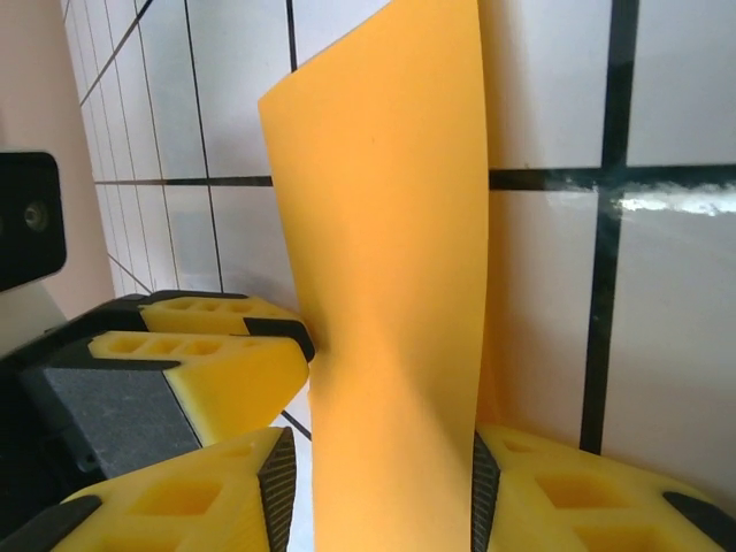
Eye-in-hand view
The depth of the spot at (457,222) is 9.3 cm.
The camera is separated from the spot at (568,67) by 7.2 cm.
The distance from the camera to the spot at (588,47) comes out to 6.9 cm.
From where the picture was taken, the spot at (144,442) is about 12.5 cm away.
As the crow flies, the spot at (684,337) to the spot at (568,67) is 4.5 cm.
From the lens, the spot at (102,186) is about 57.1 cm away.
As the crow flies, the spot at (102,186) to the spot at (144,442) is 54.9 cm.
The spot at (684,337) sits 6.6 cm from the camera.
